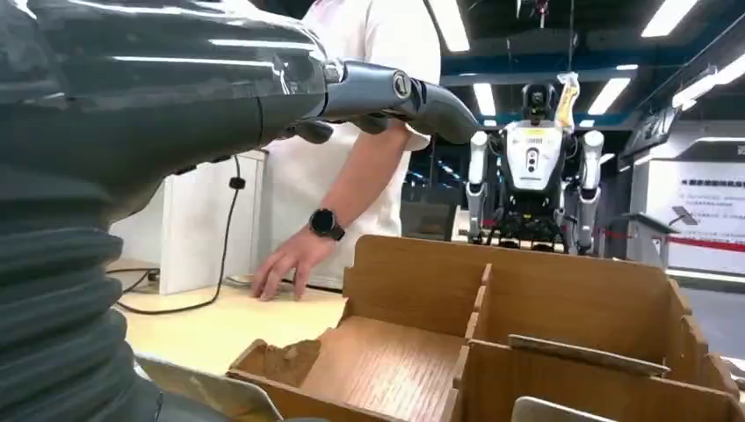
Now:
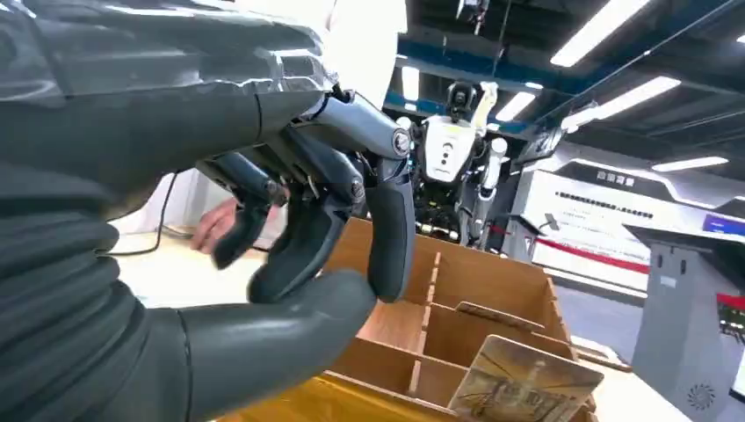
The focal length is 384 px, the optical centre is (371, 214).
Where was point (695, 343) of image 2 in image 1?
out of view
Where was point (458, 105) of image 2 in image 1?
[536, 106]
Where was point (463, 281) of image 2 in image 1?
[533, 300]
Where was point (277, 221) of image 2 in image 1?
[341, 256]
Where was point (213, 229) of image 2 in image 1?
[271, 272]
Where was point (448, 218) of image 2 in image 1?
[549, 229]
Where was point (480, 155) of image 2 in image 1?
[573, 153]
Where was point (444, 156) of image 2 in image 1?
[531, 163]
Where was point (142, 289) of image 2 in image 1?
[178, 348]
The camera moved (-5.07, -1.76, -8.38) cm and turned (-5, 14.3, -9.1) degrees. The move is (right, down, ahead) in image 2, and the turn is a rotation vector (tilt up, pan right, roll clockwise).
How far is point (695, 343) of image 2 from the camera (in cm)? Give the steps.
Match in image 1: out of view, so can't triangulate
Depth by eye ≈ 116.2 cm
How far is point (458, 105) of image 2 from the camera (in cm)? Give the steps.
Match in image 1: (536, 106)
Lens distortion: small
Without the rotation = (536, 106) rotated by (5, -14.3, 9.1) degrees = (451, 98)
Parallax in x = 451 - 458 = -7 px, too small to triangulate
Depth by eye ≈ 218.6 cm
